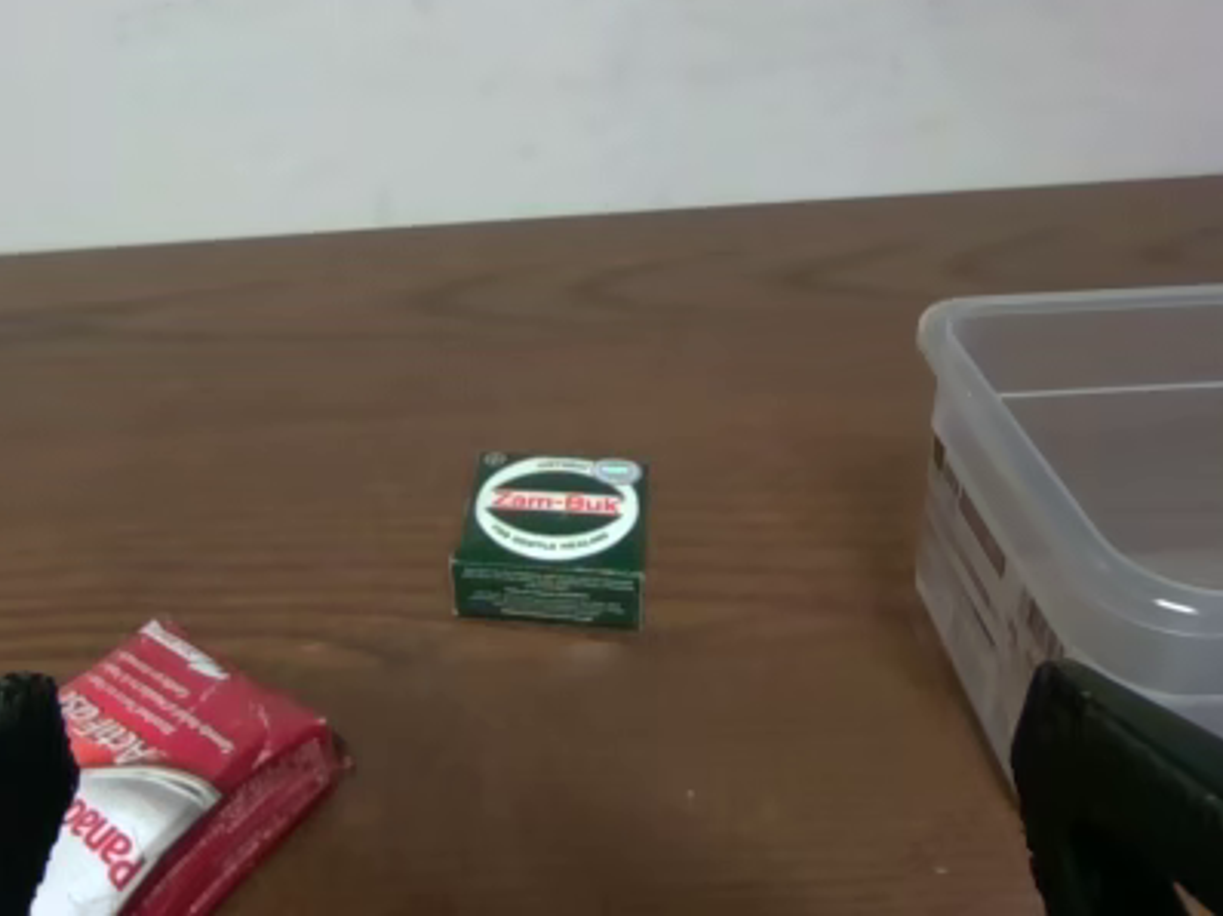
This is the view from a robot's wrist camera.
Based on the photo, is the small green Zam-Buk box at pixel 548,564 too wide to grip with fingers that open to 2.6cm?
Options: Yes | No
Yes
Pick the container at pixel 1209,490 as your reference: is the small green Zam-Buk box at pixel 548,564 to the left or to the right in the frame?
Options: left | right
left
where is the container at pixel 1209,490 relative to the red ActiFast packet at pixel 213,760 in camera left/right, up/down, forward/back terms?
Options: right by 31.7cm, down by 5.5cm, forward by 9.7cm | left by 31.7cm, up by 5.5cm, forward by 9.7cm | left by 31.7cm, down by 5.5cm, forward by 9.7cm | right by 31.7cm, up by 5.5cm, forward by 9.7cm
right by 31.7cm, up by 5.5cm, forward by 9.7cm
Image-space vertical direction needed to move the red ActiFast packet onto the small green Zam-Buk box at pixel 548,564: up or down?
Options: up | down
up
